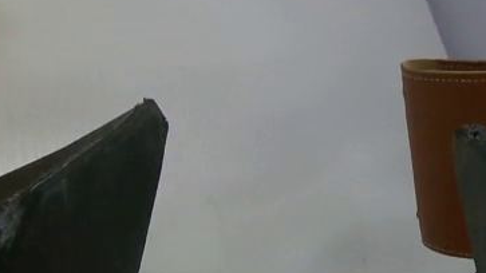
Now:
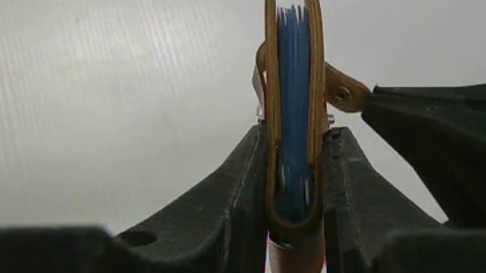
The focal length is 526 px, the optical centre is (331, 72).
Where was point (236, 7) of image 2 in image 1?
[258, 96]
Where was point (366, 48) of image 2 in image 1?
[359, 138]
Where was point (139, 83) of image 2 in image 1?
[188, 165]
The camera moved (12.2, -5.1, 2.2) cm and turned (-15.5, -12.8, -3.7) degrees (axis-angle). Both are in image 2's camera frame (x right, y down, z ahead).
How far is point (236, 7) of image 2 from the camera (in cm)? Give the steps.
Match in image 1: (258, 96)
Lens distortion: small
With the camera's turn undone = (258, 96) rotated by (15.5, 12.8, 3.7) degrees = (380, -50)
Disparity in x = 380 - 236 = 144 px
Pixels from centre = 380 - 331 = 49 px
Depth = (focal length * move right - pixels from centre * move ahead) / disparity = (526 * 12.2 - 49 * 2.2) / 144 = (6417.2 - 107.8) / 144 = 6309.4 / 144 = 43.8 cm
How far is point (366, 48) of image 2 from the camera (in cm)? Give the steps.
Match in image 1: (359, 138)
Lens distortion: small
With the camera's turn undone = (359, 138) rotated by (15.5, 12.8, 3.7) degrees = (481, 0)
Disparity in x = 481 - 366 = 115 px
Pixels from centre = 481 - 331 = 150 px
Depth = (focal length * move right - pixels from centre * move ahead) / disparity = (526 * 12.2 - 150 * 2.2) / 115 = (6417.2 - 330) / 115 = 6087.2 / 115 = 52.9 cm
